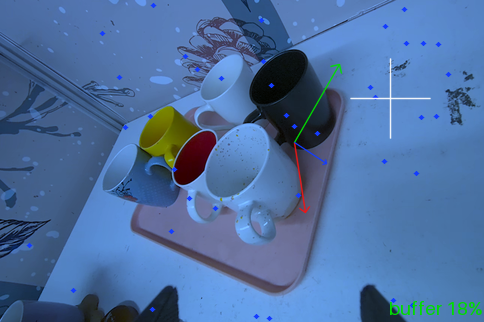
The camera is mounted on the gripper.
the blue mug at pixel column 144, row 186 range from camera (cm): 39.9
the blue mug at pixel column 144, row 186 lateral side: left
